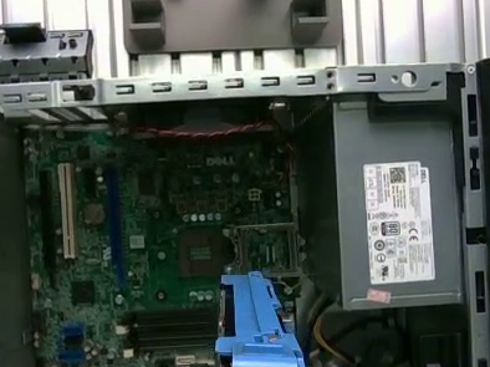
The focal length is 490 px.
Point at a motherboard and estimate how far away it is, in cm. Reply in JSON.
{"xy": [141, 218], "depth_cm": 45.3}
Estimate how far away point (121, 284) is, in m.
0.453
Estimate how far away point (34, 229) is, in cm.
45.0
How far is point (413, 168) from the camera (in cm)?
31.7
